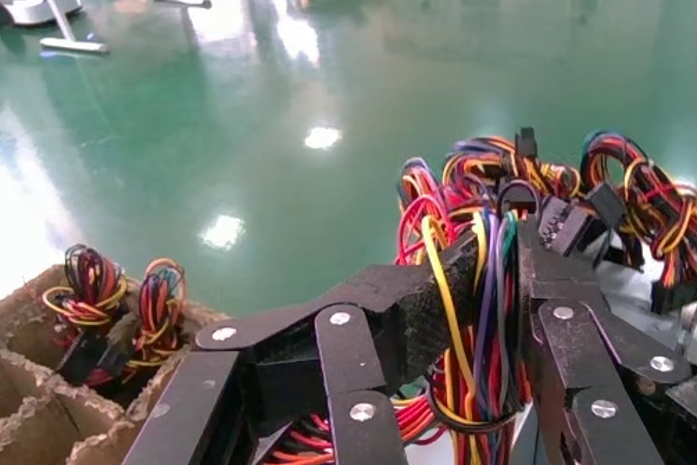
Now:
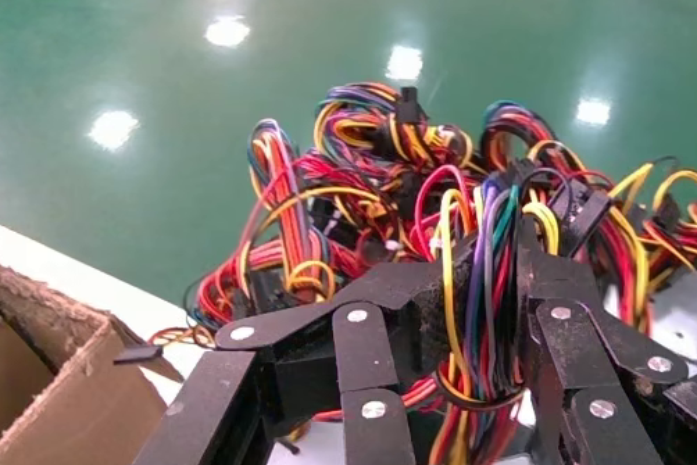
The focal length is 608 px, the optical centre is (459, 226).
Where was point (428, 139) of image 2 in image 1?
[543, 172]
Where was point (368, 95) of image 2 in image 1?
[487, 145]
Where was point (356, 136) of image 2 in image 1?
[480, 174]
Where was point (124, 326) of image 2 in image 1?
hidden
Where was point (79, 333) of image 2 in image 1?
hidden
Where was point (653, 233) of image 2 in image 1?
out of view
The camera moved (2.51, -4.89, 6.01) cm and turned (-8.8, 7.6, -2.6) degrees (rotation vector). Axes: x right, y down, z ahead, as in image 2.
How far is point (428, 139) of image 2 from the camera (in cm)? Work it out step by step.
In image 1: (543, 172)
Lens distortion: small
Corrected for the turn = (543, 172) rotated by (8.8, -7.6, 2.6) degrees = (467, 79)
Shift in y = 79 − 139 = -60 px
Pixels from centre = 79 − 226 = -147 px
Depth = (focal length × move down − pixels from centre × move ahead) / shift = (608 × (-4.89) − (-147) × 6.01) / (-60) = (-2973.12 − (-883.47)) / (-60) = -2089.65 / (-60) = 34.8 cm
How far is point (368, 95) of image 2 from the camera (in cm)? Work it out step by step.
In image 1: (487, 145)
Lens distortion: small
Corrected for the turn = (487, 145) rotated by (8.8, -7.6, 2.6) degrees = (412, 46)
Shift in y = 46 − 95 = -49 px
Pixels from centre = 46 − 226 = -180 px
Depth = (focal length × move down − pixels from centre × move ahead) / shift = (608 × (-4.89) − (-180) × 6.01) / (-49) = (-2973.12 − (-1081.8)) / (-49) = -1891.32 / (-49) = 38.6 cm
